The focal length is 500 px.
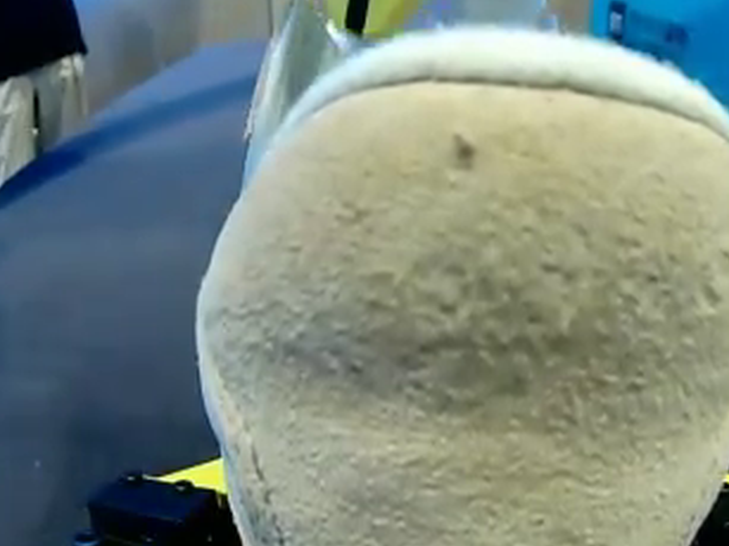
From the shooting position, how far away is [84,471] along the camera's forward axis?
0.468 ft

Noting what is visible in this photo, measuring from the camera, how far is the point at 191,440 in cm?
15.3

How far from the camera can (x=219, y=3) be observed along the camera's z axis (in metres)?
1.749

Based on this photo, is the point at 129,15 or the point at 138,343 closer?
the point at 138,343

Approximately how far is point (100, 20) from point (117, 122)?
1693 millimetres

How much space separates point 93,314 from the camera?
8.38 inches

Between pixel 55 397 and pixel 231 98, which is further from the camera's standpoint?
pixel 231 98

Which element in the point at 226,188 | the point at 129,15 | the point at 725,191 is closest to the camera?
the point at 725,191

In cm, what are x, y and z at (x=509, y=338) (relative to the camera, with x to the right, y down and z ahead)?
(1.4, 0.6, 4.6)

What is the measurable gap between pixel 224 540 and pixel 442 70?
7.9cm

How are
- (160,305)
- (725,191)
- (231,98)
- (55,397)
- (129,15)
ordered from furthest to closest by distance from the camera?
(129,15)
(231,98)
(160,305)
(55,397)
(725,191)

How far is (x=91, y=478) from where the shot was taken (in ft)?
0.461

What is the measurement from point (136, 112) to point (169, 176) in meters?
0.237

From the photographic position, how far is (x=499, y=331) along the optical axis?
4.6 centimetres

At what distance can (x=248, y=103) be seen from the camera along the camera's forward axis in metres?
0.479

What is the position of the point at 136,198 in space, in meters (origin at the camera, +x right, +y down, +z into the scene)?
(-0.157, -0.049, 0.314)

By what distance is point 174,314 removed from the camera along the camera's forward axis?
20.8 centimetres

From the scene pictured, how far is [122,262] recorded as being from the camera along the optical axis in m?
0.248

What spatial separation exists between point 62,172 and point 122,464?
33.4 cm

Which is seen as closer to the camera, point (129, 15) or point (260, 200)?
point (260, 200)

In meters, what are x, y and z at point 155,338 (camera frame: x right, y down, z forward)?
(-0.089, 0.027, 0.197)

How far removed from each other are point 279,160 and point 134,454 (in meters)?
0.138

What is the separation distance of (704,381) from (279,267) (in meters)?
0.049
